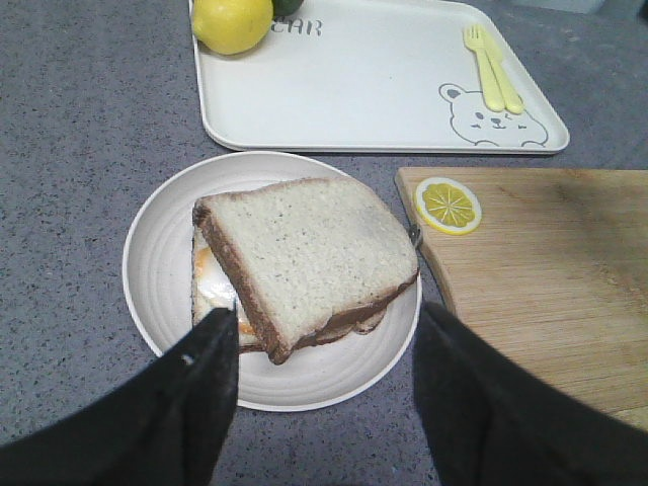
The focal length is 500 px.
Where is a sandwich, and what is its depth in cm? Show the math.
Location: (314, 253)
Edges: (192, 289), (413, 248)
Apparent span = sqrt((413 - 192)**2 + (289 - 248)**2) = 225 px
Actual span ~ 15.4 cm
Depth = focal length * actual span / apparent span = 500 * 15.4 / 225 = 34.2 cm
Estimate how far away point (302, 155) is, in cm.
43.5
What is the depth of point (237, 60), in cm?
48.8
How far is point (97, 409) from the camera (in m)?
0.074
